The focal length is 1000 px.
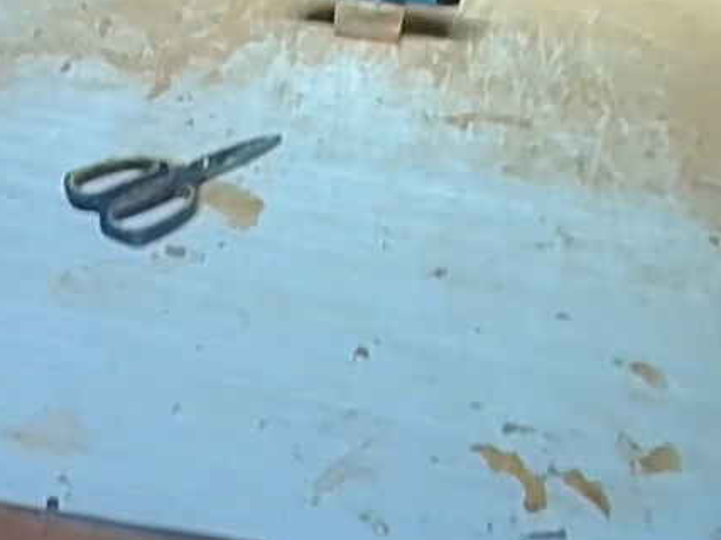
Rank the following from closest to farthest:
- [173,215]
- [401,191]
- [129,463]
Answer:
[129,463]
[173,215]
[401,191]

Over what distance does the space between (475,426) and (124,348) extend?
209mm

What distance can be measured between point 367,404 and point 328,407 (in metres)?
0.024

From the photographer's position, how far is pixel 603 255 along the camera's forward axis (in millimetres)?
764

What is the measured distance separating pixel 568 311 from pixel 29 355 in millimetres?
356

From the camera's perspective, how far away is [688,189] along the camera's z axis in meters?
0.851

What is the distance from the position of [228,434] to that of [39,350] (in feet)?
0.416

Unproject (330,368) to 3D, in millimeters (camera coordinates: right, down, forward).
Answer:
(-20, 59, 621)

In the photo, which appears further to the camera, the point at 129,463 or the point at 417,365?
the point at 417,365

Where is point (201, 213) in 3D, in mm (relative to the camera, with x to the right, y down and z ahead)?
(-113, -40, 708)

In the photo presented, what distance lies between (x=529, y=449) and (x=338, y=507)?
0.399 ft

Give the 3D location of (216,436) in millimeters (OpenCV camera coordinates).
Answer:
(-80, 92, 560)

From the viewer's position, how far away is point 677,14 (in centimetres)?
115.1

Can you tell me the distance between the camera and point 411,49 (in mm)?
961

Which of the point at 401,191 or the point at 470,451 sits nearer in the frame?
the point at 470,451

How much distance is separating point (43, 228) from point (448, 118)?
14.77 inches

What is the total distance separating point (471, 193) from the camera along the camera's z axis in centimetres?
79.0

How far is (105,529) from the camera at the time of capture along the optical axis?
17.61 inches

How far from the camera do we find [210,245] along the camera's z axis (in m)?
0.684

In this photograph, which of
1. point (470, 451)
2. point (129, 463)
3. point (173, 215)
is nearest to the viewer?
point (129, 463)

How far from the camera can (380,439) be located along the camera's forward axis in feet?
1.920

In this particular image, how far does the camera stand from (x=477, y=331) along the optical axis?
674 millimetres
